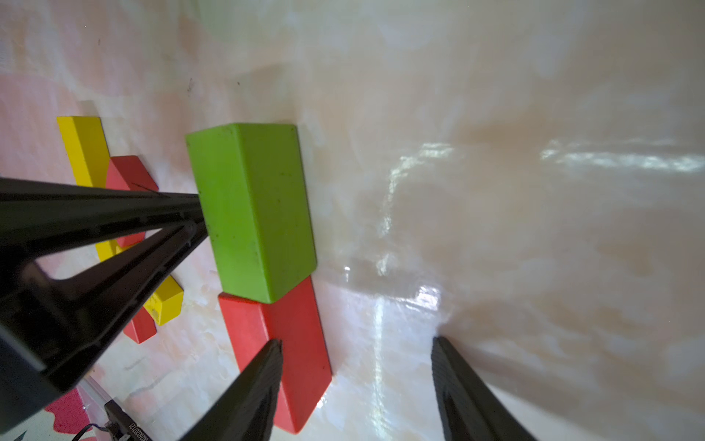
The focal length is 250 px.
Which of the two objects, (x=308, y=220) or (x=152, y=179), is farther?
(x=152, y=179)

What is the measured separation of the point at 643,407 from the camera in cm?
7.4

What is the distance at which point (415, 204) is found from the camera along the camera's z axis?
9.0cm

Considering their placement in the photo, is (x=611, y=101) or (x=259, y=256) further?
(x=259, y=256)

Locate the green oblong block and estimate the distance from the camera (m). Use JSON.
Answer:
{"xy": [252, 210], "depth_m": 0.085}

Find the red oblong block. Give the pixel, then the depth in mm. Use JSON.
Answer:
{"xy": [305, 344], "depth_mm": 115}

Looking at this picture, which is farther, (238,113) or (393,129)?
(238,113)

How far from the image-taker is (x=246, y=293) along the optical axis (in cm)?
9.8

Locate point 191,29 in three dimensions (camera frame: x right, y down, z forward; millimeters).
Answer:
(-80, -84, 121)

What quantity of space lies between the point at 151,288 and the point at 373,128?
0.354 feet

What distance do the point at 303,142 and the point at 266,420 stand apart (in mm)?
97

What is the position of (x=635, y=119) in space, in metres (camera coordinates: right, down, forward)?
(0.069, -0.021, 0.060)

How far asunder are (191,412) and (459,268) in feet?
0.970

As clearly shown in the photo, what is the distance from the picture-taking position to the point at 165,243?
107 mm

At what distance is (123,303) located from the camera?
0.303 ft

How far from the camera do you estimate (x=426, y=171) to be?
85 millimetres

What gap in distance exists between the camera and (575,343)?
7.8 cm

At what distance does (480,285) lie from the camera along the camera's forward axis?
0.087 meters

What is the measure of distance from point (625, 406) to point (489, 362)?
3.7cm
